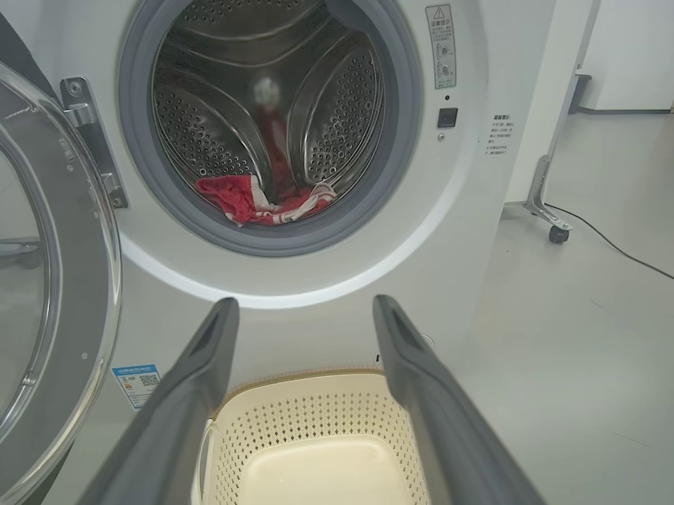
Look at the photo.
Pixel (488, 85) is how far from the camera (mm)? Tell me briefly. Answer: It's about 363 mm away.
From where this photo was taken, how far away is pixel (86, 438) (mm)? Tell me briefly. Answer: 497 mm.
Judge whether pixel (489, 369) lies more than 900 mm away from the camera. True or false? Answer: false
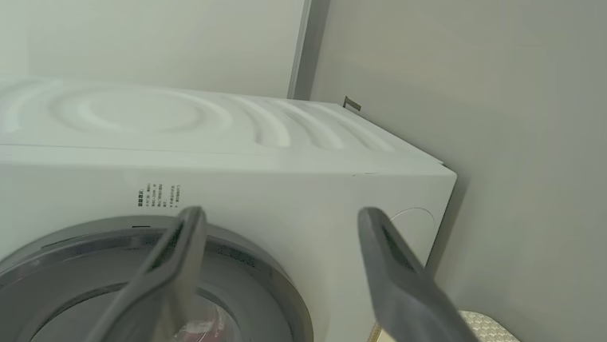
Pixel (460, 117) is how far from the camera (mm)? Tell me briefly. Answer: It's about 609 mm away.
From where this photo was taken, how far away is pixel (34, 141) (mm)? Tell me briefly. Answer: 387 mm.
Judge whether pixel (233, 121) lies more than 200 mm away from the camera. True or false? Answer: true
